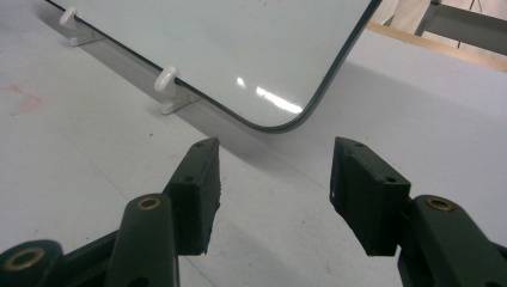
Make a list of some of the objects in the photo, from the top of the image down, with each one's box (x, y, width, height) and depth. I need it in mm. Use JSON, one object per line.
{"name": "white glass panel", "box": [53, 0, 326, 129], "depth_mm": 182}
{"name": "white plastic clip", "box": [60, 7, 44, 40], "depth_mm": 293}
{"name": "white plastic clip", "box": [154, 67, 37, 48], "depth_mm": 202}

